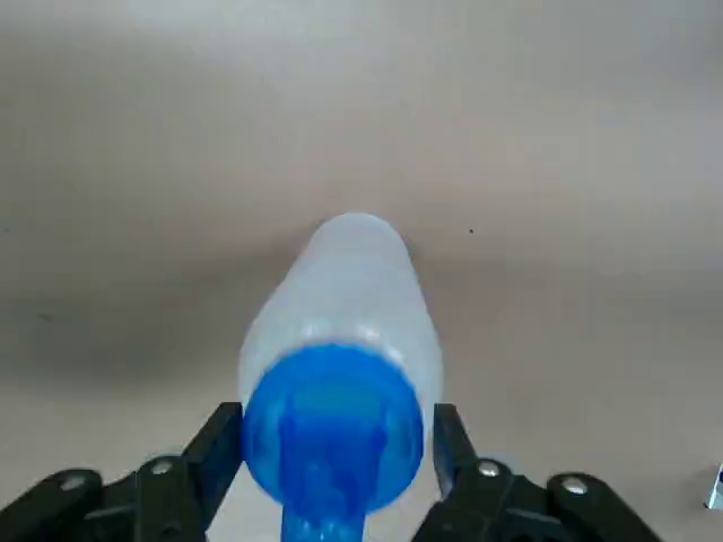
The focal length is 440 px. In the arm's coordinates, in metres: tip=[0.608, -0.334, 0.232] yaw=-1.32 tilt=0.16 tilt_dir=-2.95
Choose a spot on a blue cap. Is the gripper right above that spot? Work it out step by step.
Blue cap: pixel (333, 435)
Where the gripper would land: (340, 419)
Gap right in the picture ≈ 0.001 m
Gap up in the picture ≈ 0.017 m (as if seen from straight overhead; perspective puts the point's pixel below the landing spot)
Picture right, in the arm's axes = (cos(yaw), sin(yaw)) = (cos(-1.32), sin(-1.32)) = (0.248, -0.969)
Picture up, in the arm's axes = (-sin(yaw), cos(yaw)) = (0.969, 0.248)
Move = gap right × picture right + gap up × picture up = 0.001 × (0.248, -0.969) + 0.017 × (0.969, 0.248) = (0.017, 0.003) m
Goal = tip + move = (0.608, -0.334) + (0.017, 0.003) = (0.625, -0.331) m
Length of the move = √(0.017² + 0.003²) = 0.017 m
Lined up (within 0.02 m)? 0.017 < 0.02, so yes
